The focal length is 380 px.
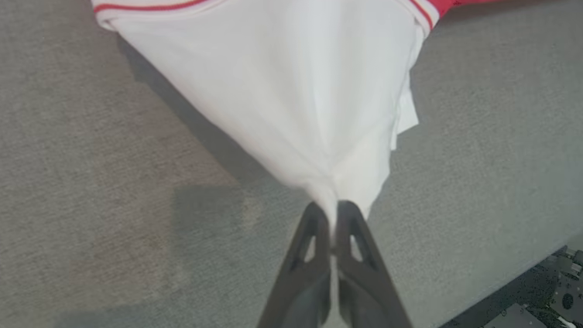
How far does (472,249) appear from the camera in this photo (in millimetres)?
266

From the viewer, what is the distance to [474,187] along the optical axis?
27.1 centimetres

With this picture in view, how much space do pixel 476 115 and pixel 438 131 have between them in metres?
0.039

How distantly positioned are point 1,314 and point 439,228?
0.824 ft

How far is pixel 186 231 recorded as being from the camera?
21.0 centimetres

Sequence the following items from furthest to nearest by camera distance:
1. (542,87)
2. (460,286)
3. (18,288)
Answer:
1. (542,87)
2. (460,286)
3. (18,288)

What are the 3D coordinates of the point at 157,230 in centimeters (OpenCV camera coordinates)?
(-6.9, 3.5, 20.7)

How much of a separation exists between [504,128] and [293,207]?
184mm

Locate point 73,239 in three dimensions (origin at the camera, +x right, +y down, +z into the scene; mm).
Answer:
(-105, 37, 196)

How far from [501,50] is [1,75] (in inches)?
12.65

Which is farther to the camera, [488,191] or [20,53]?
[488,191]

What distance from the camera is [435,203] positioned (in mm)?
259

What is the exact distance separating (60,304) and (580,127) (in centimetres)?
39.3

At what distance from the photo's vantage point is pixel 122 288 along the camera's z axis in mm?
199

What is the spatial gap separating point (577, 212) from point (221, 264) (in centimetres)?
29.0

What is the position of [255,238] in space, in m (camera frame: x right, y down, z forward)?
(-0.020, 0.043, 0.220)

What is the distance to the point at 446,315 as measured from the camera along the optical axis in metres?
0.255

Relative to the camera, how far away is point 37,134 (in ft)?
0.652

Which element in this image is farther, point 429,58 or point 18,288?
point 429,58

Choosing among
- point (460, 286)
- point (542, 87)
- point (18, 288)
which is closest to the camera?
point (18, 288)

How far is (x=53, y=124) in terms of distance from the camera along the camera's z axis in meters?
0.201

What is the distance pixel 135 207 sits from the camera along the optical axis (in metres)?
0.205

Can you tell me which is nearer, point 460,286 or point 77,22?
point 77,22
